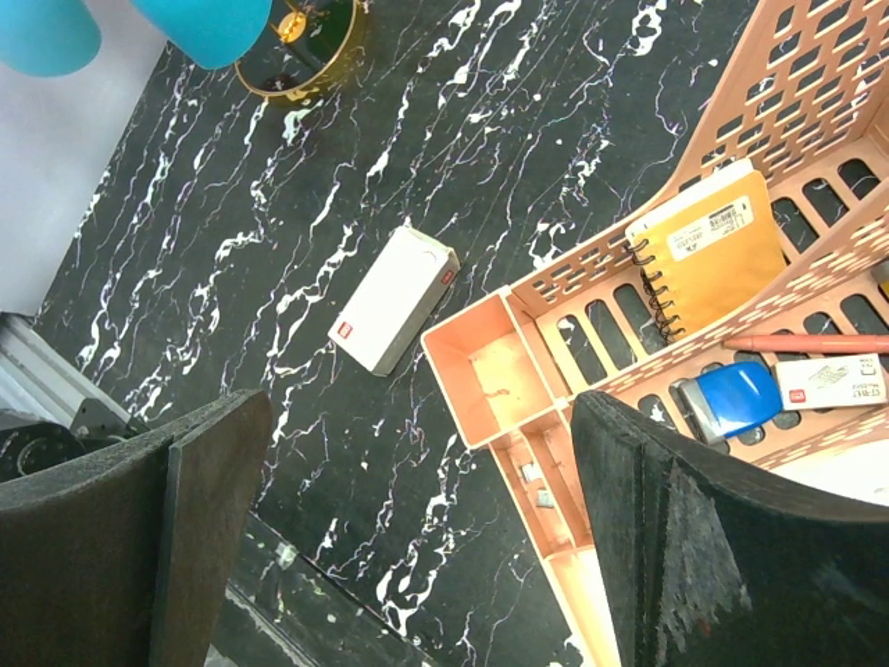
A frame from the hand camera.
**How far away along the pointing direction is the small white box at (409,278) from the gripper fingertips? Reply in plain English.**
23.5 cm more.

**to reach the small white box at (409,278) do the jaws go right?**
No

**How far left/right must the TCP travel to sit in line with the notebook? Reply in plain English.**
Probably 16.9 cm to the right.

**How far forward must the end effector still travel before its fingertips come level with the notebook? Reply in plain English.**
16.7 cm or so.

